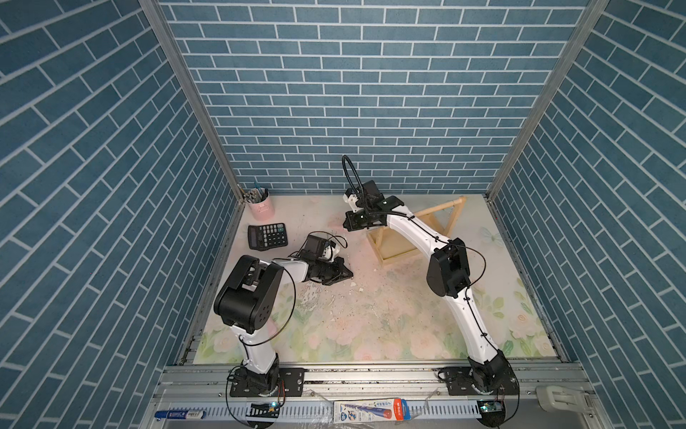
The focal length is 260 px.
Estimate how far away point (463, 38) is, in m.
0.78
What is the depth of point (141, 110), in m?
0.69
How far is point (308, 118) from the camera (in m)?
0.98
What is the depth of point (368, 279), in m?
0.96
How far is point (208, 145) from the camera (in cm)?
101.3
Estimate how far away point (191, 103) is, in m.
0.90
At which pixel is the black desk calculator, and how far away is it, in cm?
(261, 237), 105.1 cm
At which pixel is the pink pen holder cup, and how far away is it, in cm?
(263, 210), 107.1 cm
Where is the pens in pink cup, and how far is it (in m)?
(258, 194), 1.088 m
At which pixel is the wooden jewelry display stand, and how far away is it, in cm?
(391, 247), 102.6 cm
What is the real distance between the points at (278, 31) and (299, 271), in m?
0.69
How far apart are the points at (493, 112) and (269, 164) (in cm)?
90.2
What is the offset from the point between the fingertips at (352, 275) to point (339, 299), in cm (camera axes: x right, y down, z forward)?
-4.7, 7.9, -2.6
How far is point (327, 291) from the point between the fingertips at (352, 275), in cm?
10.8
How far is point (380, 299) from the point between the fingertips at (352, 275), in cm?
12.7
